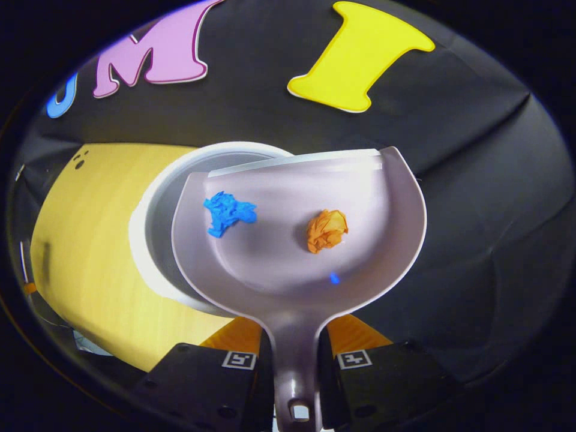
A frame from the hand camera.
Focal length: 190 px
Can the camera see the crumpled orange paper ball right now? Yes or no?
Yes
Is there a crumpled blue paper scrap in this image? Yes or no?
Yes
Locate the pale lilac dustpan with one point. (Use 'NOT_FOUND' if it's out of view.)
[269, 263]
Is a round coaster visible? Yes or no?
No
